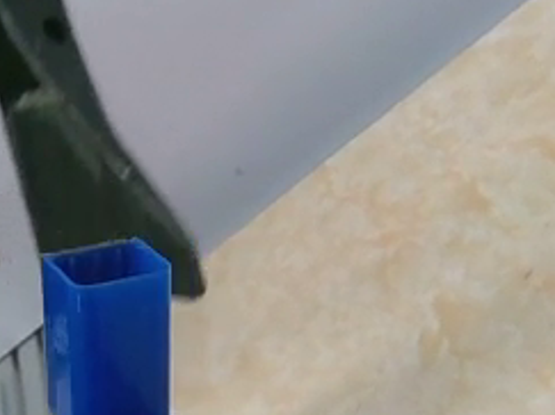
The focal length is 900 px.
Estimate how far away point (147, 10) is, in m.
0.649
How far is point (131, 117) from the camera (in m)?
0.694
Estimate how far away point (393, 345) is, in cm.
52.8
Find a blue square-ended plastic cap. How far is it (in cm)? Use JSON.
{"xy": [103, 293], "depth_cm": 10.1}
